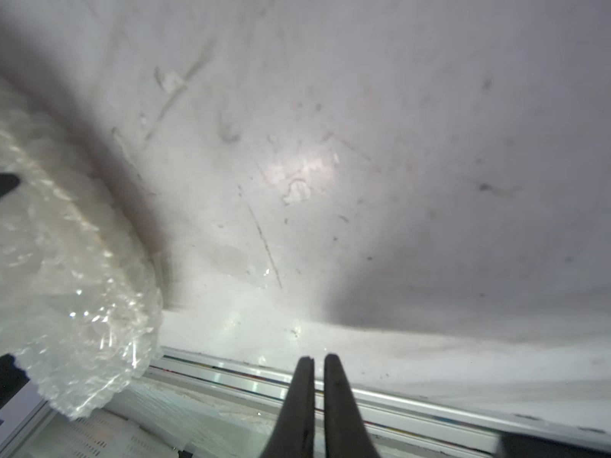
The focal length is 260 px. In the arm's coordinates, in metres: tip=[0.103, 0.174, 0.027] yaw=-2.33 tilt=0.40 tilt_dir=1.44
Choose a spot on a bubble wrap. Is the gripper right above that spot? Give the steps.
Bubble wrap: at (59, 299)
Going straight down, the gripper lands at: (333, 322)
Gap right in the picture ≈ -0.106 m
Gap up in the picture ≈ 0.012 m
Picture right, in the arm's axes = (cos(yaw), sin(yaw)) = (cos(-2.33), sin(-2.33)) = (-0.688, -0.725)
Picture up, in the arm's axes = (-sin(yaw), cos(yaw)) = (0.725, -0.688)
Move = gap right × picture right + gap up × picture up = -0.106 × (-0.688, -0.725) + 0.012 × (0.725, -0.688) = (0.082, 0.069) m
Target = tip + move = (0.103, 0.174) + (0.082, 0.069) = (0.185, 0.243) m
Distance to move = √(0.082² + 0.069²) = 0.107 m
Lined up (within 0.02 m)? 0.107 ≥ 0.02, so no
